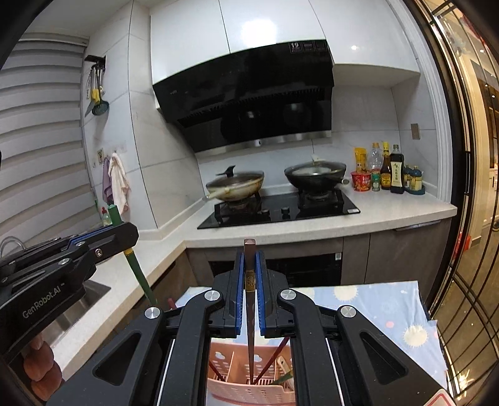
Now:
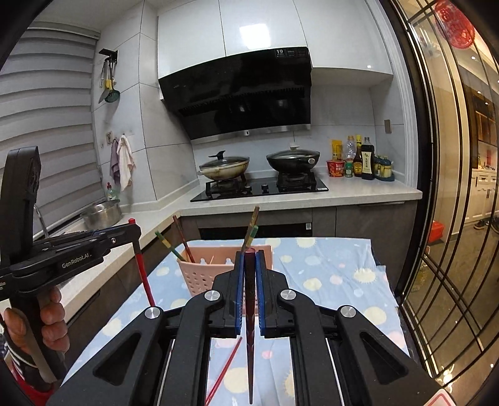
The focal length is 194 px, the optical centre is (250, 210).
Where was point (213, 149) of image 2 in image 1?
[221, 163]
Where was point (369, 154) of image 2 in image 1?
[399, 164]
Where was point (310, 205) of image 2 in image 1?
[341, 234]
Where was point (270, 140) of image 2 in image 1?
[285, 150]
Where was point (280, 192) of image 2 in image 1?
[304, 215]
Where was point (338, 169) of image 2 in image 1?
[365, 182]
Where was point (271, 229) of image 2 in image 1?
[294, 262]
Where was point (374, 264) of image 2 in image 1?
[425, 319]
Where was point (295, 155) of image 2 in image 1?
[319, 169]
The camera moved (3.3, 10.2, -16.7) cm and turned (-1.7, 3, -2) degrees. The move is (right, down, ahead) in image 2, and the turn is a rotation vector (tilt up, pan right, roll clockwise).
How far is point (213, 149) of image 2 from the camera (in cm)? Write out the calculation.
Match in image 1: (221, 163)
Lens distortion: small
With the camera's turn undone = (221, 163) rotated by (1.7, -3, 2) degrees = (212, 155)
Shift in y = 155 - 149 = 6 px, too small to triangulate
Estimated depth: about 141.9 cm
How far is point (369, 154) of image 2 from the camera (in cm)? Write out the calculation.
Match in image 1: (399, 164)
Lens distortion: too large to triangulate
Estimated depth: about 97.7 cm
